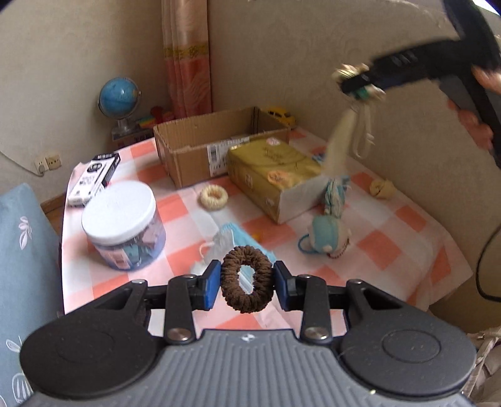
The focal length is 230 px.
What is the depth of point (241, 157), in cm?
34.0
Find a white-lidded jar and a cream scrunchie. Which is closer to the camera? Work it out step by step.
White-lidded jar: at (122, 225), depth: about 22.7 cm
Cream scrunchie: at (214, 196), depth: about 35.9 cm
Depths: 22.7 < 35.9
Closer to the camera: white-lidded jar
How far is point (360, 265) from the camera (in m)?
0.269
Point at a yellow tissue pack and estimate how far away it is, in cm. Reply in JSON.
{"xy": [275, 175], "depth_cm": 30.4}
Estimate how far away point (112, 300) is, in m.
0.077
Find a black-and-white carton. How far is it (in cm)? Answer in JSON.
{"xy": [94, 178], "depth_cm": 37.5}
